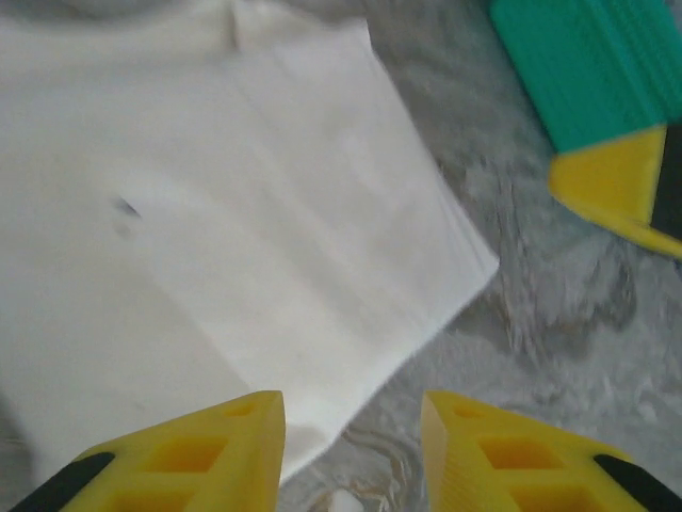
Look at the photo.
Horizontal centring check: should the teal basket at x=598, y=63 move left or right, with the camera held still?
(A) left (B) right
A
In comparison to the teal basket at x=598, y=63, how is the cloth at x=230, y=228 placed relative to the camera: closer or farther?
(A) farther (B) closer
B
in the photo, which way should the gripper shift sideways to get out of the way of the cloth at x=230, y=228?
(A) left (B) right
B
